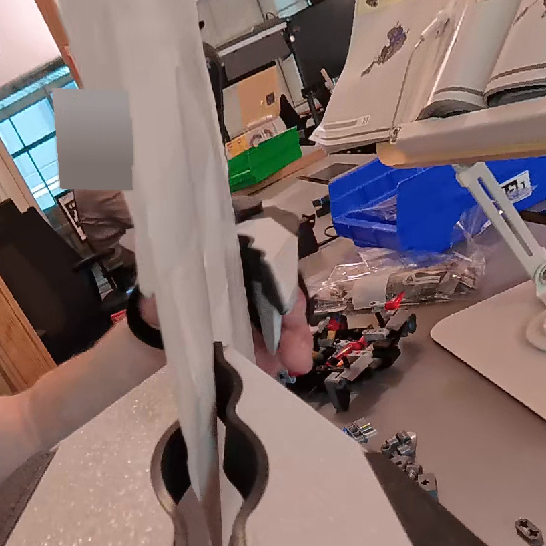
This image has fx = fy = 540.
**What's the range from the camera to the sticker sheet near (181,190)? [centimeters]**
11

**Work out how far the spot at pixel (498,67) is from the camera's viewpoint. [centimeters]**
36

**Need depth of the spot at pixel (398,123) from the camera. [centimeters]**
49

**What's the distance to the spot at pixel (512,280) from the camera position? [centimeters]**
56

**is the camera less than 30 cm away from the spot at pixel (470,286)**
no

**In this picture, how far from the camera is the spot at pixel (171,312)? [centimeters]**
10

